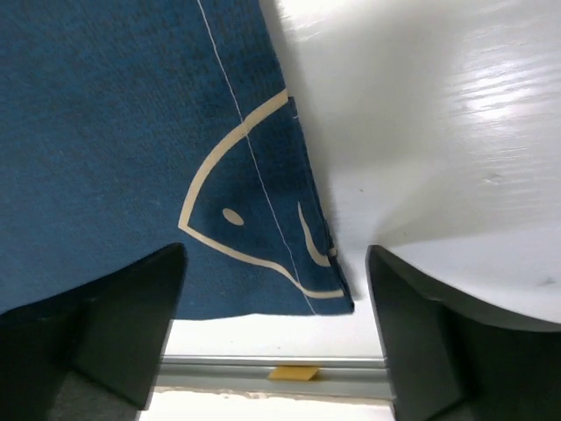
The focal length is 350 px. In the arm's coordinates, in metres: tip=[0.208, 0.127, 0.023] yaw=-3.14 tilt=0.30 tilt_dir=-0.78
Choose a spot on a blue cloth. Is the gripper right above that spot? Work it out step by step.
Blue cloth: at (125, 101)
Where the gripper would land: (280, 235)
Offset right in the image ≈ -0.060 m
Offset up in the image ≈ 0.059 m
Image right, in the arm's axes = (cos(yaw), sin(yaw)) = (cos(-3.14), sin(-3.14)) = (-1.000, -0.002)
Image up, in the arm's axes = (-sin(yaw), cos(yaw)) = (0.002, -1.000)
Move = offset right × image right + offset up × image up = -0.060 × (-1.000, -0.002) + 0.059 × (0.002, -1.000) = (0.060, -0.059) m
Goal = tip + move = (0.208, 0.127) + (0.060, -0.059) = (0.268, 0.068) m
Length of the move = √(0.060² + (-0.059)²) = 0.084 m
Lined up (within 0.02 m)? 0.084 ≥ 0.02, so no
